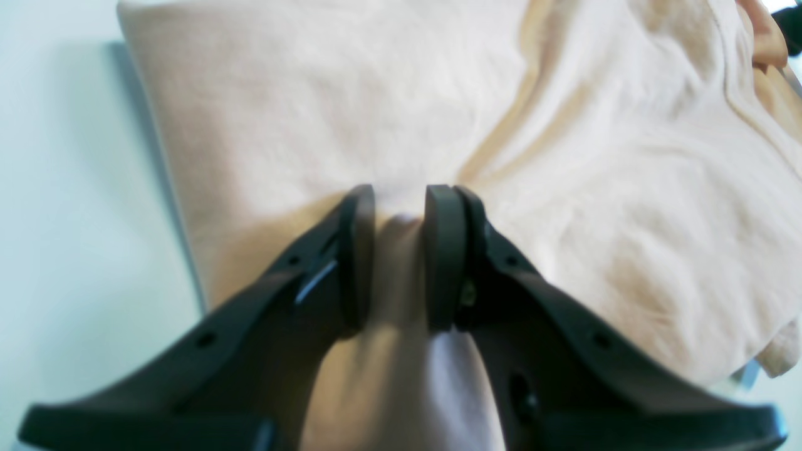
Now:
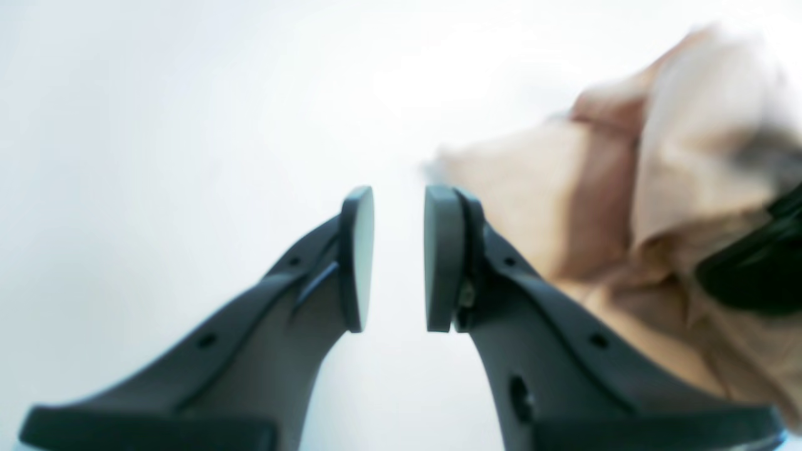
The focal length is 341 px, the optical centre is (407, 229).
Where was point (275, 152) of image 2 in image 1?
out of view
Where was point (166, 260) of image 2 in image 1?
out of view
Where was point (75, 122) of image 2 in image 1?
out of view
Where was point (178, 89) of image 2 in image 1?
out of view
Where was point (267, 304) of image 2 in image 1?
on the gripper
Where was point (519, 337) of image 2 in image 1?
on the gripper
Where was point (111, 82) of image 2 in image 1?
out of view
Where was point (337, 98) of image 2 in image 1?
out of view
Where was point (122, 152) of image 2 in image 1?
out of view
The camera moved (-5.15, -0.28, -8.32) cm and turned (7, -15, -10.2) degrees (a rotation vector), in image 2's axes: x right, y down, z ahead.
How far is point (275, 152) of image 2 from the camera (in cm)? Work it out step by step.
Same point in image 1: out of view, so can't triangulate
Depth by eye ≈ 20.7 cm
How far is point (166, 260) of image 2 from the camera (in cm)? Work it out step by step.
Same point in image 1: out of view, so can't triangulate
Depth by eye ≈ 17.9 cm
